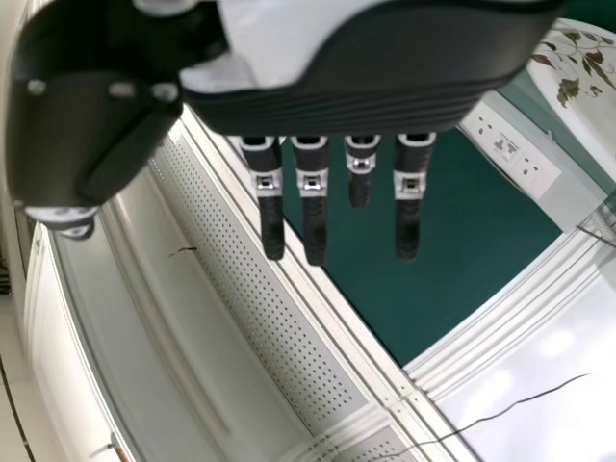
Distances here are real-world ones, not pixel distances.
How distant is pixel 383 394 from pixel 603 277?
0.51 metres

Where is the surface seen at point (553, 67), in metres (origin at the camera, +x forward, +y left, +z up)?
(0.261, -0.189, 0.137)

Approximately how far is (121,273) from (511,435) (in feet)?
3.08

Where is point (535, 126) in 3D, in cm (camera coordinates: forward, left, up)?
(51.5, -32.3, 16.0)

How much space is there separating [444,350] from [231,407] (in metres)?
0.49

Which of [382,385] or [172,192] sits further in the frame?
[172,192]

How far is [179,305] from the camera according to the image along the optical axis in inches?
32.89

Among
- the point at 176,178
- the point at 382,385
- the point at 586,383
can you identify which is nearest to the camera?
the point at 586,383

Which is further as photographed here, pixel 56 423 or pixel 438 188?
pixel 56 423

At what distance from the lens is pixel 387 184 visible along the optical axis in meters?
0.72

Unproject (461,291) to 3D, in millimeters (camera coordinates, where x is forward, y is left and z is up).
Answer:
(661, -243, -125)

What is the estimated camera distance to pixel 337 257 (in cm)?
79.0

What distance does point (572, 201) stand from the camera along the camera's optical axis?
1.705 feet

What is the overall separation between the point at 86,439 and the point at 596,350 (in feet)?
3.96

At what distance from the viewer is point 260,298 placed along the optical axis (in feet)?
2.93

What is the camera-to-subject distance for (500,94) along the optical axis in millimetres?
547

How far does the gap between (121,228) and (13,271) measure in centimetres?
158.8

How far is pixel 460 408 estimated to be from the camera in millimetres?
672

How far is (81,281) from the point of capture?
2.185 ft

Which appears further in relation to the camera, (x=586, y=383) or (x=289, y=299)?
(x=289, y=299)

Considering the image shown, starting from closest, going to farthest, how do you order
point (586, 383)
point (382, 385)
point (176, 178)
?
point (586, 383) < point (382, 385) < point (176, 178)

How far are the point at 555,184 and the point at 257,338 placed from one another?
77.2cm

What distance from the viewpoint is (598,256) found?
0.53 meters
